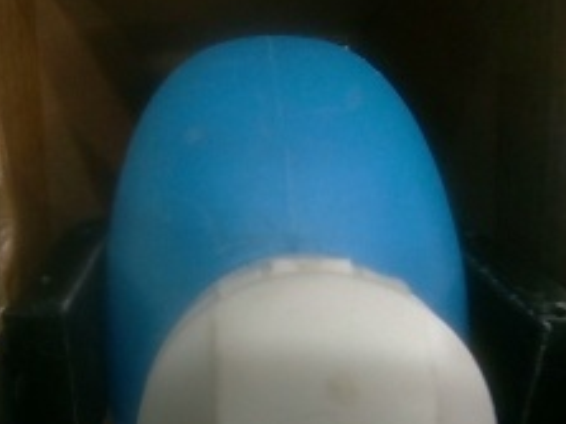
[request] Is it the white cap near (315,402) or the spot at (440,77) that's closer to the camera?
[reply] The white cap near (315,402)
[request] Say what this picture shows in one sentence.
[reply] A close-up of a rounded blue plastic bottle with a white cap, with dark parts on either side and a dim brown background.
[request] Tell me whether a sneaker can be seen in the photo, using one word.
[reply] No
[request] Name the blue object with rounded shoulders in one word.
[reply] Bottle
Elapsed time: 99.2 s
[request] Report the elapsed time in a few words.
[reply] 99.2 s
